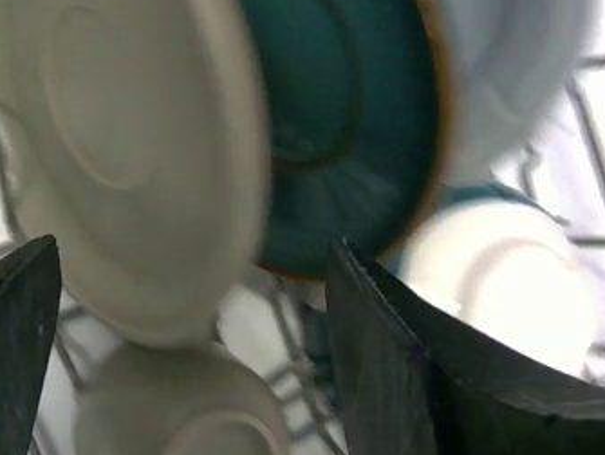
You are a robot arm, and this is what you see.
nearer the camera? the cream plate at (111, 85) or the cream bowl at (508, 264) the cream plate
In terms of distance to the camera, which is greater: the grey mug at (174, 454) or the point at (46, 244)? the grey mug at (174, 454)
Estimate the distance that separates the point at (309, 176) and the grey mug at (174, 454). 9.3cm
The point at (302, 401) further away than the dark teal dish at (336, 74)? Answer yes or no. yes
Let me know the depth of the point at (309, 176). 22.6cm
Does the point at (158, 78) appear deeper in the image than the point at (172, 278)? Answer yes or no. no
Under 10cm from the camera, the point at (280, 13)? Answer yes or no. no
